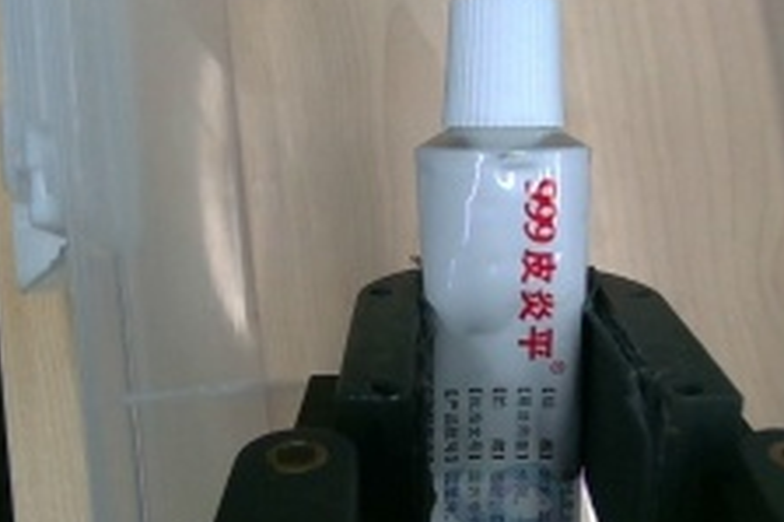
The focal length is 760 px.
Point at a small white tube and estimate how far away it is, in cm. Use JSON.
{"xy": [498, 324], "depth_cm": 9.1}
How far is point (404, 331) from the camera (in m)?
0.088
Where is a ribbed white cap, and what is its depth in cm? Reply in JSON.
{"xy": [502, 57], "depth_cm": 9.4}
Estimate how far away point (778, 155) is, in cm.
22.4
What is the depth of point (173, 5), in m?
0.225
